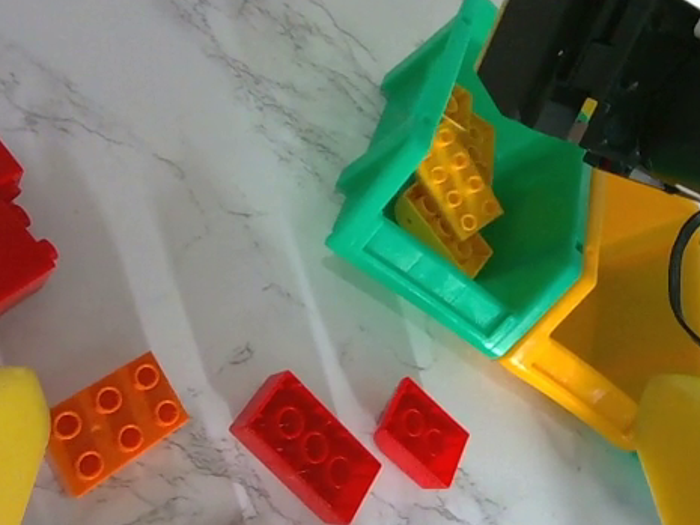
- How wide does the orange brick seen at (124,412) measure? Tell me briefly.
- About 3.1 cm, judging by the image.
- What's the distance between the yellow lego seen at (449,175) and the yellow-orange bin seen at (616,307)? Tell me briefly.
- Roughly 18.6 cm in a straight line.
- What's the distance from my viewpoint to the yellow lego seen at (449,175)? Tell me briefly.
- Roughly 33.9 cm from the viewpoint.
